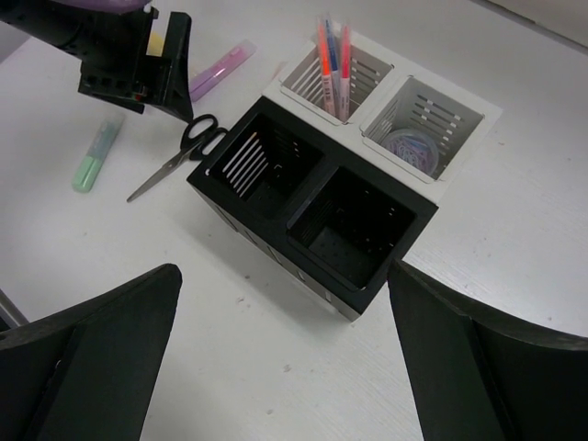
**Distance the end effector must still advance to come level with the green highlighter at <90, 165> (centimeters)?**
27.8cm.

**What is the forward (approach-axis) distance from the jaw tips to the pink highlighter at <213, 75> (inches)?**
15.3in.

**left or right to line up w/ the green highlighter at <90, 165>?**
Left.

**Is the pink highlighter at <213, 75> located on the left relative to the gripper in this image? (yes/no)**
Yes.

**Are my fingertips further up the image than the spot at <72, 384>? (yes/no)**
Yes.

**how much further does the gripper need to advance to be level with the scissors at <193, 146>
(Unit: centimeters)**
29.8cm.

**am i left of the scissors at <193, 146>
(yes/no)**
No.

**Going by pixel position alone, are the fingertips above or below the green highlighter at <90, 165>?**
Below.

